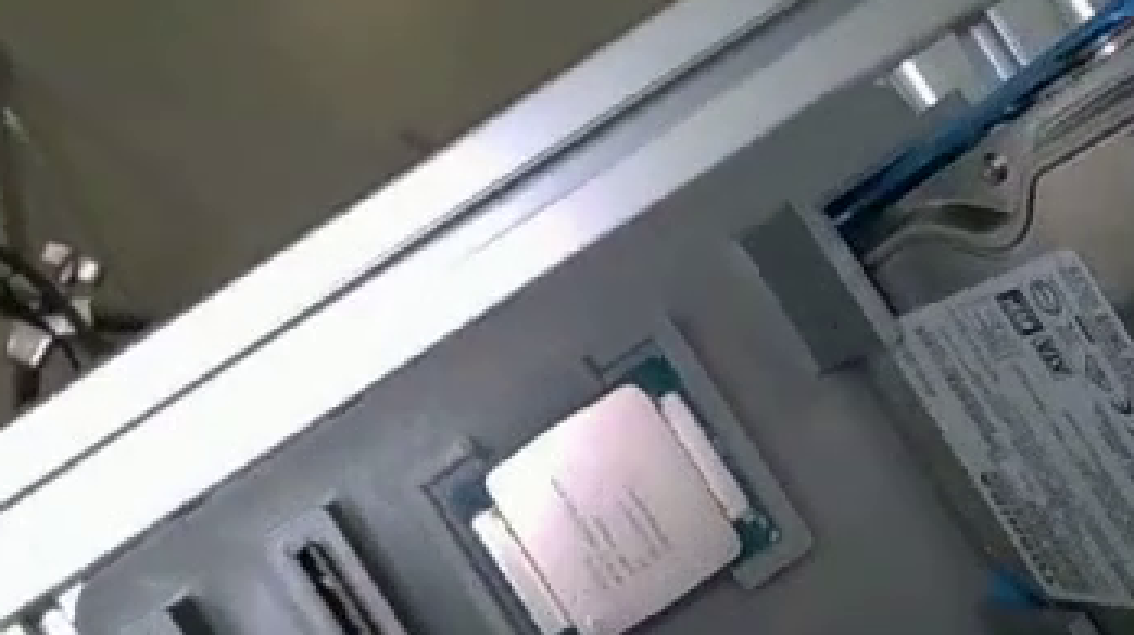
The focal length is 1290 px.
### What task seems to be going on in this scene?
Computer parts seem to be getting placed in or picked from a shaped holder.

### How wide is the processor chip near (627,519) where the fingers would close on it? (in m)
Around 0.044m across.

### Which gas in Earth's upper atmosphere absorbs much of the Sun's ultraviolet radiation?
Ozone absorbs much of the Sun's ultraviolet radiation.

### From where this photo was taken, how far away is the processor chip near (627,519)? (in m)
0.256m from the camera.

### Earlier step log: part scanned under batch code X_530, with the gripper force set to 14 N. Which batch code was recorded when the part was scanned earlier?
The recorded batch code was X_530.

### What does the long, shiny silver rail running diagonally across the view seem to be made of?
It seems to be made of metal, probably aluminium.

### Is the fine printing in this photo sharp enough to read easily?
No, the image is soft and blurry, so most of the fine printing can't be read.

